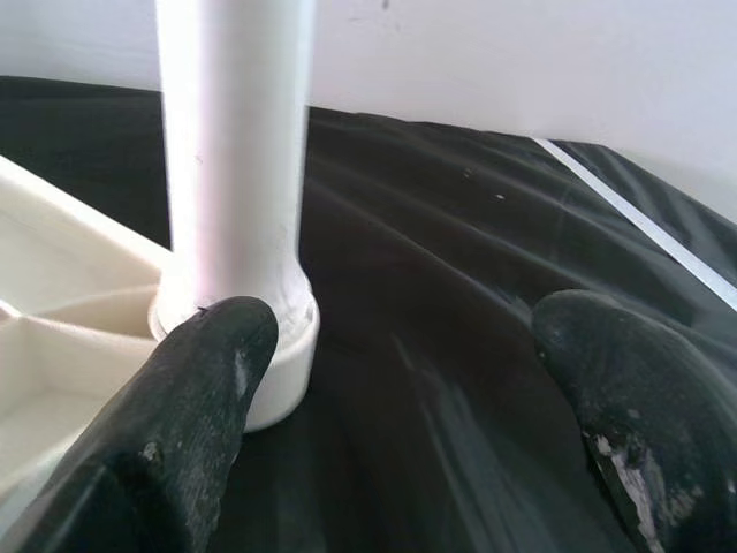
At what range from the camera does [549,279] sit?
0.988ft

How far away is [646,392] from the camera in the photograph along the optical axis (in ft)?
0.218

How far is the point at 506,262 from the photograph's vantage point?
12.09 inches

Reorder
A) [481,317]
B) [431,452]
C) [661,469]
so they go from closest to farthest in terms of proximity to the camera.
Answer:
[661,469] < [431,452] < [481,317]

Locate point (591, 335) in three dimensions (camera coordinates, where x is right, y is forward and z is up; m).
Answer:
(0.038, 0.079, -0.011)

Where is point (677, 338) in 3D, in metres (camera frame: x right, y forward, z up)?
(0.050, 0.075, -0.011)

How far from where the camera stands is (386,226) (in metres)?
0.312

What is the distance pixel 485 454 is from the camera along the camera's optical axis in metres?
0.180

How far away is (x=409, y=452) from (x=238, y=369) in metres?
0.117

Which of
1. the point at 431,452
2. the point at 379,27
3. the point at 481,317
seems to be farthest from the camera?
the point at 379,27

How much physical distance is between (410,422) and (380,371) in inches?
1.08

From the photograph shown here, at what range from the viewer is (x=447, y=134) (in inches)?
18.73

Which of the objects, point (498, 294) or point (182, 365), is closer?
point (182, 365)

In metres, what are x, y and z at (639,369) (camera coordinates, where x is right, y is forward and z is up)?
(0.040, 0.069, -0.015)

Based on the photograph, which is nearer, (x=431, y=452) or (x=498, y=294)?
(x=431, y=452)

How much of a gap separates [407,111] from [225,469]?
1.428 ft

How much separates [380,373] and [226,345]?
0.441 feet

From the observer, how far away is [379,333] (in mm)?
225

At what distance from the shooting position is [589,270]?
1.067 feet

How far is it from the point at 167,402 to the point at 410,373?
15.5cm

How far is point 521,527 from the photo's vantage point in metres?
0.157

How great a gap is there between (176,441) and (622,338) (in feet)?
0.225

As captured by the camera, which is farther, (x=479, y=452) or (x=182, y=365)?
(x=479, y=452)
